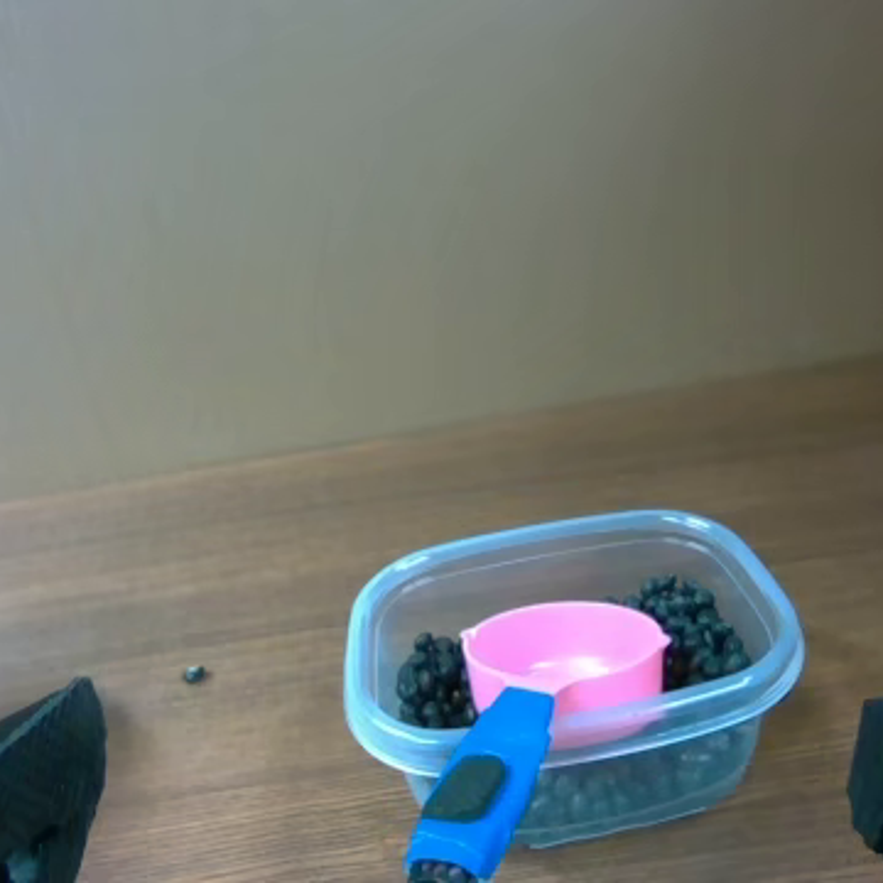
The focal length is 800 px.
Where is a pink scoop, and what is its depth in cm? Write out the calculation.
Location: (575, 651)
Opposite edges: (470, 676), (665, 637)
Size in pixels = sqrt((665 - 470)^2 + (676 - 637)^2) = 199 px
Actual size ≈ 7.1 cm
Depth = focal length * actual size / size in pixels = 800 * 7.1 / 199 = 28.5 cm
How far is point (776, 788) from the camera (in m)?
0.299
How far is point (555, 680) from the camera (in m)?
0.271
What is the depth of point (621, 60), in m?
0.540
